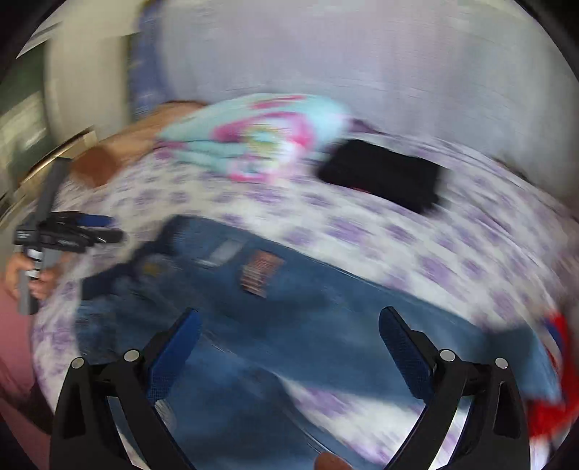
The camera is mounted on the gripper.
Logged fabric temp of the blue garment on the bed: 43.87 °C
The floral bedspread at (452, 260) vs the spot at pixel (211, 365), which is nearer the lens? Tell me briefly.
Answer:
I'd say the spot at pixel (211, 365).
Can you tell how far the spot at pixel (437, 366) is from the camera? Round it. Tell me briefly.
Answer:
About 0.06 meters.
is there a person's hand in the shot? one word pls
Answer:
Yes
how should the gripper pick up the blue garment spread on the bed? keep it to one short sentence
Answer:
Pinch a fold of the fabric and lift slowly so it doesn't drag the bedspread along.
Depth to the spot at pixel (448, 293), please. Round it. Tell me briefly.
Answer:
Roughly 0.24 meters from the viewpoint.
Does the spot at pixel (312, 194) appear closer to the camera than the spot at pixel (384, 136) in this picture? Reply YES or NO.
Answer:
YES
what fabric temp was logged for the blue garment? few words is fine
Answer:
43.87 °C
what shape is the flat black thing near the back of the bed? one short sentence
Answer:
It's roughly rectangular.
